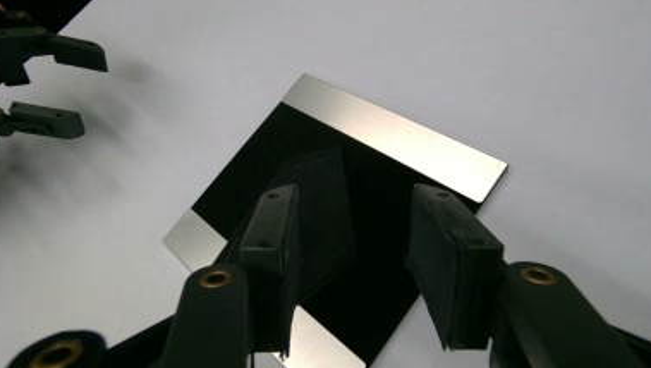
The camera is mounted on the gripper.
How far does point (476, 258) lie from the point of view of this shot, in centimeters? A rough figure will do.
approximately 7 centimeters
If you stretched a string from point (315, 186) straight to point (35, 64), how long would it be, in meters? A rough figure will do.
approximately 0.39 meters
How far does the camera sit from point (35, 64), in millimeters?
approximately 412 millimeters
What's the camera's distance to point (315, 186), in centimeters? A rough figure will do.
approximately 23 centimeters
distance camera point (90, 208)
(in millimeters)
approximately 293 millimeters
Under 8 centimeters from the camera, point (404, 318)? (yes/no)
no
